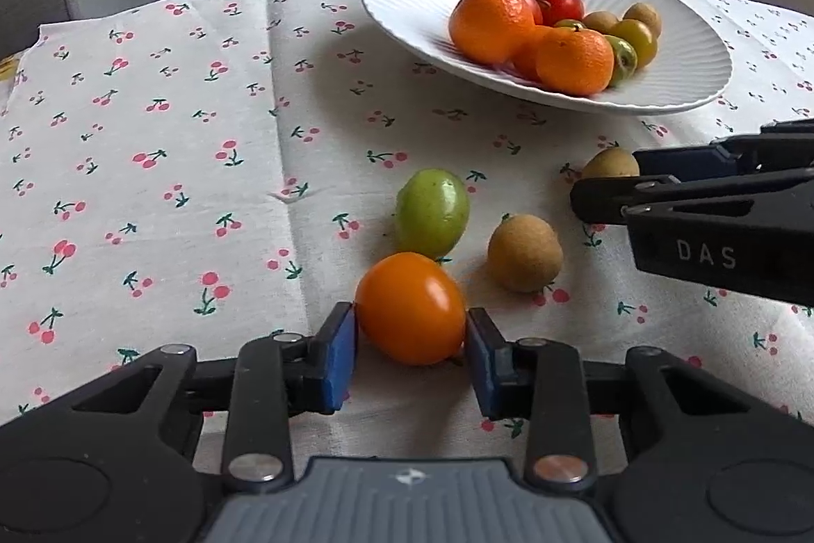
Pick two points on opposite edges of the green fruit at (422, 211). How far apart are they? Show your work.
Real size ≈ 2.6 cm
Edges: (396, 208), (468, 218)
Size in pixels = √((468 - 396)² + (218 - 208)²) = 73 px
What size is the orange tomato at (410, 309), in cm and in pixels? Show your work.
Real size ≈ 3.5 cm
Edges: (372, 266), (451, 355)
Size in pixels = √((451 - 372)² + (355 - 266)²) = 119 px
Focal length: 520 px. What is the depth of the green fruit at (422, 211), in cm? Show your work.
Distance = focal length × real size / size in pixels = 520 × 2.6 / 73 = 18.5 cm
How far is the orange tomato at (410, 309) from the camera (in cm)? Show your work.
Distance = focal length × real size / size in pixels = 520 × 3.5 / 119 = 15.3 cm
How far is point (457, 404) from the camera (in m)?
0.152
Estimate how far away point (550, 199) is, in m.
0.217
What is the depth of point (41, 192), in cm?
20.7
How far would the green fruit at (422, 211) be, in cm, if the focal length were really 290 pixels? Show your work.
Distance = focal length × real size / size in pixels = 290 × 2.6 / 73 = 10.3 cm
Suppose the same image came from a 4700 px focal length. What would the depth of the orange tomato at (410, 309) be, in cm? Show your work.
Distance = focal length × real size / size in pixels = 4700 × 3.5 / 119 = 138.2 cm
